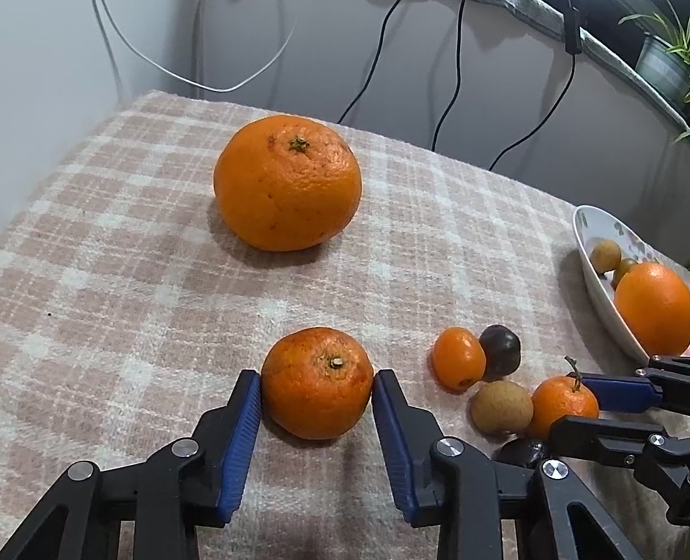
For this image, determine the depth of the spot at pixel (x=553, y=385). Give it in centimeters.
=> 13.7
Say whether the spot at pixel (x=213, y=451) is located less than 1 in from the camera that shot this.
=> Nope
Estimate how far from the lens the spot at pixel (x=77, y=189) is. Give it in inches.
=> 6.3
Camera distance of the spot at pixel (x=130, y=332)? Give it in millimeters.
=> 125
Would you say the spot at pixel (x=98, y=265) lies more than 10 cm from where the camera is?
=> Yep
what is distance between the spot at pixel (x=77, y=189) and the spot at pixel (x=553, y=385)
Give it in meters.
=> 0.268
